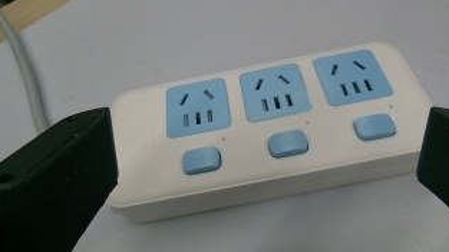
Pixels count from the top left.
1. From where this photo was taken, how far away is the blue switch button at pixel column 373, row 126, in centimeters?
14.8
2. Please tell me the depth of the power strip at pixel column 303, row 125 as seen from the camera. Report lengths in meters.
0.155
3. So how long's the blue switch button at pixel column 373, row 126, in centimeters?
1.9
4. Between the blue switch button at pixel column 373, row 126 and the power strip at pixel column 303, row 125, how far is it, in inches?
1.3
